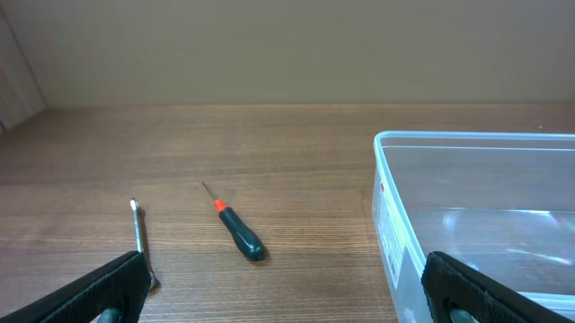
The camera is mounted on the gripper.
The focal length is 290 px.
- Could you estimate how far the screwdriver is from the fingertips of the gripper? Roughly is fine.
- about 0.21m
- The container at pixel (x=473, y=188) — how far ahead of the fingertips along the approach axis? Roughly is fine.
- about 0.21m
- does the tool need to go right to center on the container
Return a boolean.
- true
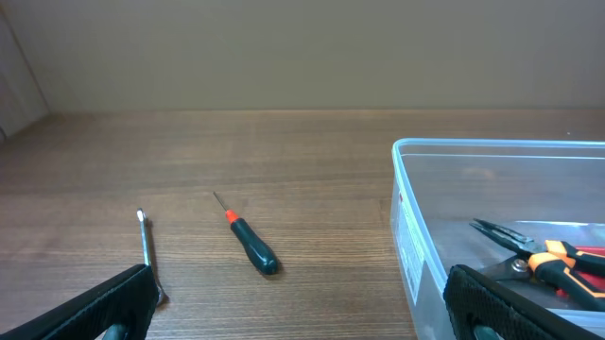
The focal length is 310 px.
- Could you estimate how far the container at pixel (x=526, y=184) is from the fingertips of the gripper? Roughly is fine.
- about 0.32m
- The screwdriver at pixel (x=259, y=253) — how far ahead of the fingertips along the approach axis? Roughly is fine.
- about 0.16m
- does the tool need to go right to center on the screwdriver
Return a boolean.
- false
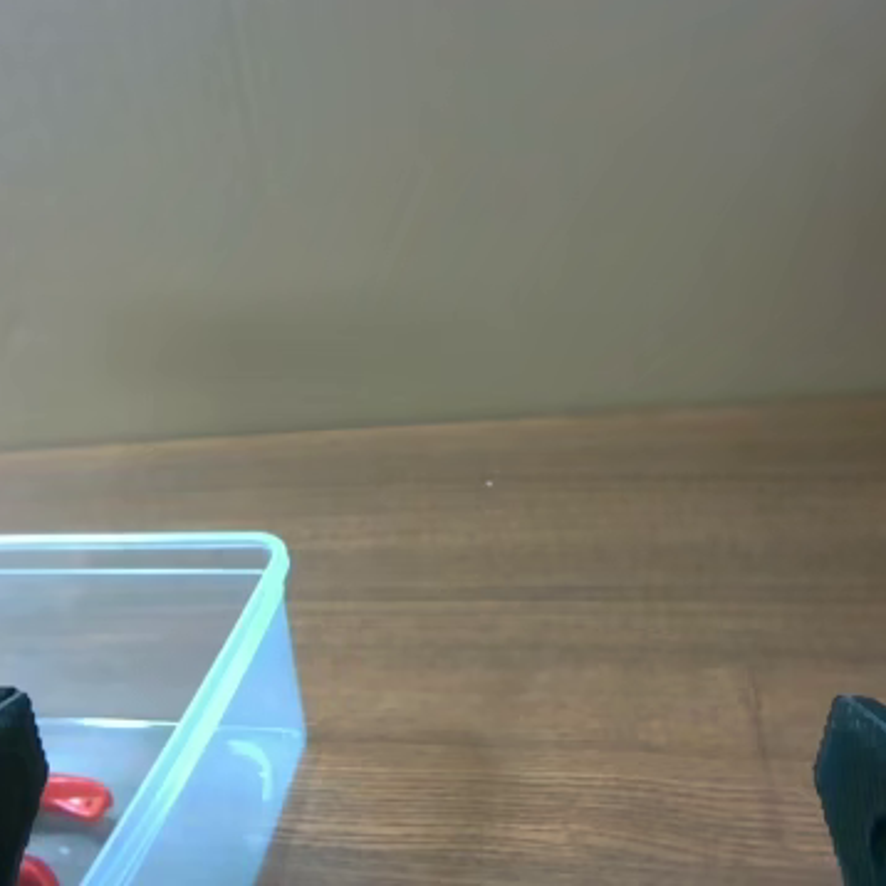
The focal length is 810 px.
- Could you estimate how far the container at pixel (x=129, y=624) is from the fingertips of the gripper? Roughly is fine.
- about 0.29m
